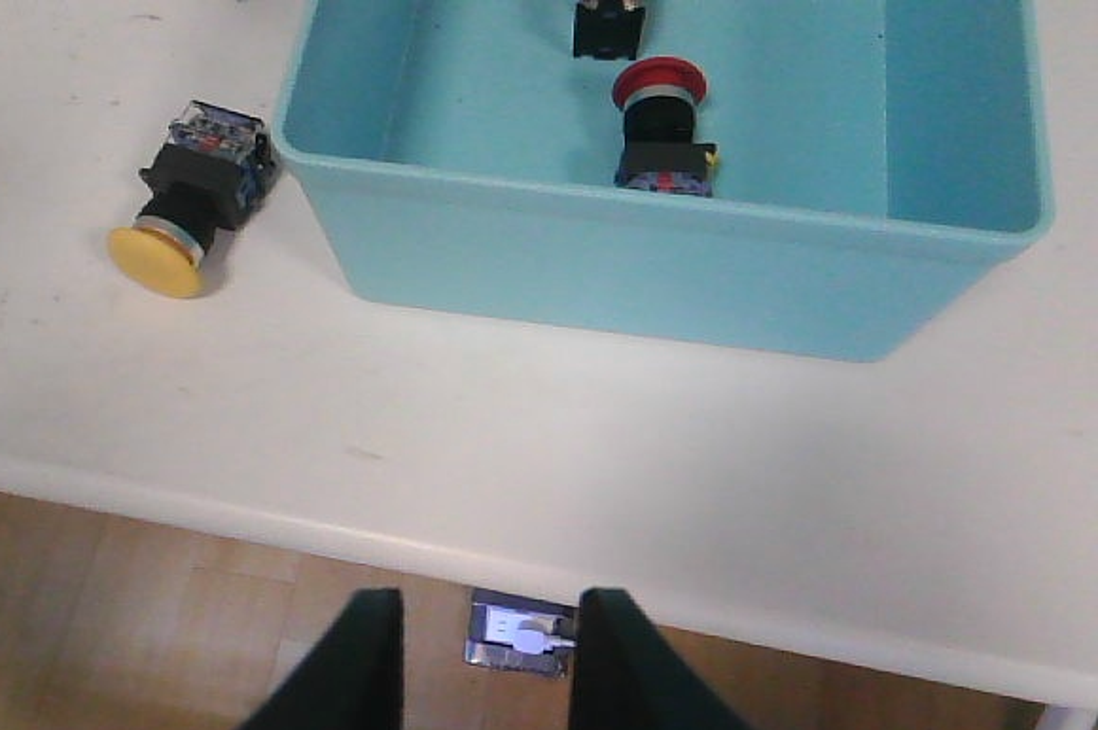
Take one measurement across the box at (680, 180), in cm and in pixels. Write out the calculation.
True size ≈ 22.8 cm
Opposite edges: (300, 180), (1047, 180)
Size in pixels = 1047 − 300 = 747 px
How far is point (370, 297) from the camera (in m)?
0.383
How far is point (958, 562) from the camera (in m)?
0.344
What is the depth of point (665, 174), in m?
0.368
